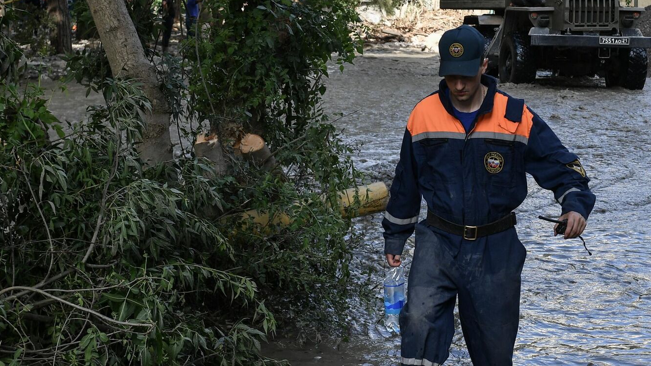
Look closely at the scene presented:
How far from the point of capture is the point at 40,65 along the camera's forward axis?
505cm

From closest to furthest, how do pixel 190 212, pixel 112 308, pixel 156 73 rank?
pixel 112 308 < pixel 190 212 < pixel 156 73

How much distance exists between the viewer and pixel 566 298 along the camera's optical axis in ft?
17.9

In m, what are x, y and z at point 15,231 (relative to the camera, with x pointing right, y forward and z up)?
(-1.35, 3.95, -0.21)

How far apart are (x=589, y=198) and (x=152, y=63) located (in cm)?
292

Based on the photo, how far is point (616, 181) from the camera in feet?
28.5

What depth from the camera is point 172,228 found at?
3.89m

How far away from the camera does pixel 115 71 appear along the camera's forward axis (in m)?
5.06

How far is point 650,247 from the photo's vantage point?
21.3 feet

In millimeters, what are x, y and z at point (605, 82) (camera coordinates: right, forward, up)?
(5141, 15969, 1841)

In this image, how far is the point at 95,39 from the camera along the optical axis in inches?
248

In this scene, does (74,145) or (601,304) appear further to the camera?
(601,304)

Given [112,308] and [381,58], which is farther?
[381,58]

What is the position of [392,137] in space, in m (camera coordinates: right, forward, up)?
(0.83, 10.86, 0.56)

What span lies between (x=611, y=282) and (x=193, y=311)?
2.84 metres

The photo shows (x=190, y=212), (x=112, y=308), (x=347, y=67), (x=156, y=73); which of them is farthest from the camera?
(x=347, y=67)

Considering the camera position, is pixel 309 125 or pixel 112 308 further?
pixel 309 125

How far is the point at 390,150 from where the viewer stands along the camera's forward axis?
998cm

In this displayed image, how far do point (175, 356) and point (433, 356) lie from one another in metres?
1.04

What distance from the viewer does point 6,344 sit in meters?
3.60

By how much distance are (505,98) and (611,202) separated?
471 centimetres

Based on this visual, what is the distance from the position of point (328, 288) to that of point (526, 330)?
1.15 metres

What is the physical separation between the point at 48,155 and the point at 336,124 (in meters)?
8.35
